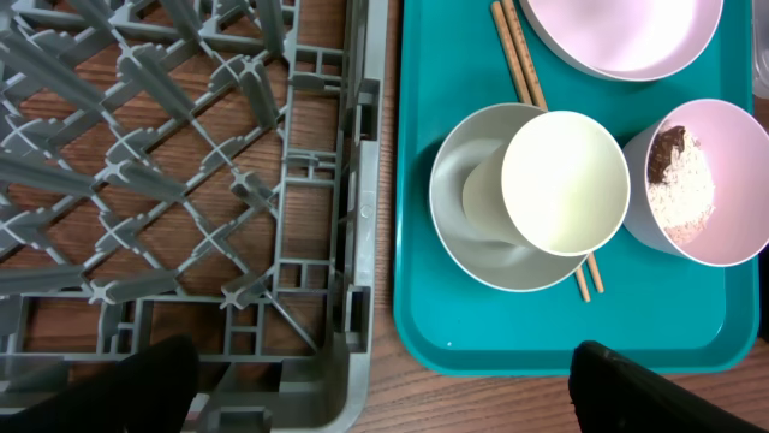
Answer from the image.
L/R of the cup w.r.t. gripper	right
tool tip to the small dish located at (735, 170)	0.345 metres
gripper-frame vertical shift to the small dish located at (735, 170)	0.026 metres down
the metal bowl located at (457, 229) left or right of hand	right
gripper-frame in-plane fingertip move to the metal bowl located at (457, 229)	0.052 metres right / 0.059 metres down
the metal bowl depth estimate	0.281 metres
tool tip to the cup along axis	0.129 metres
